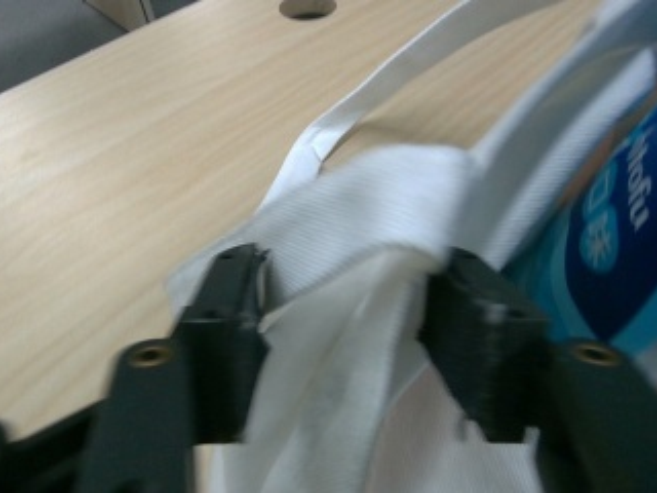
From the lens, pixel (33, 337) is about 21 cm away.
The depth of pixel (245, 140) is 29 cm.
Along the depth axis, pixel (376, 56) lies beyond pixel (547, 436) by 28 cm.
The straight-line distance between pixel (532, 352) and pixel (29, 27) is 219 cm.
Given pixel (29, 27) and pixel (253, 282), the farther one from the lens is pixel (29, 27).
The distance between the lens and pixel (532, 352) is 7 cm.
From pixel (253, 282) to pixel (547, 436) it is 6 cm.
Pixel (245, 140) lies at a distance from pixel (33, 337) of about 17 cm.
